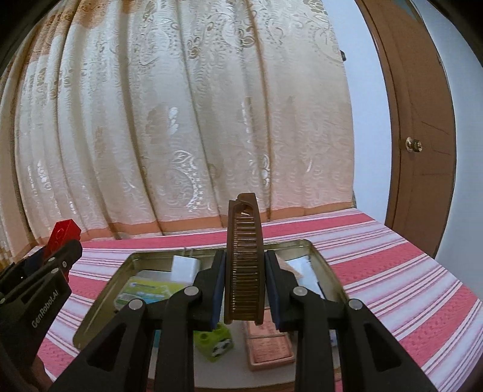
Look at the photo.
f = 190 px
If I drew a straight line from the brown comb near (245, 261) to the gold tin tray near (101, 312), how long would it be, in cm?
21.1
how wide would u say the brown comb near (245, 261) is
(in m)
0.024
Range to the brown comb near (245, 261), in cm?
11.5
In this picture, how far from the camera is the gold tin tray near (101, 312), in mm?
156
